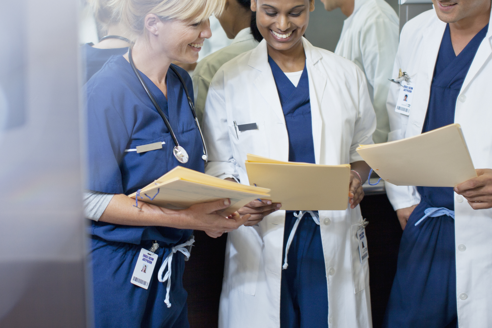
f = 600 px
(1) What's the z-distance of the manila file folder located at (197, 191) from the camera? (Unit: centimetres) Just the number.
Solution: 129.0
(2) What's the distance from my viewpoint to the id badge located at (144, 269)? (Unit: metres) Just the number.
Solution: 1.483
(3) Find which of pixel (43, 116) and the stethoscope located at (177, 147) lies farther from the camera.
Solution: stethoscope located at (177, 147)
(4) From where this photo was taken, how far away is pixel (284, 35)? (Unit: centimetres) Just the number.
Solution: 178.0
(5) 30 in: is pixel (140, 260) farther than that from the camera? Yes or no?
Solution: yes
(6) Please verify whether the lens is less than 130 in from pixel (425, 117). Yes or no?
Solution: yes
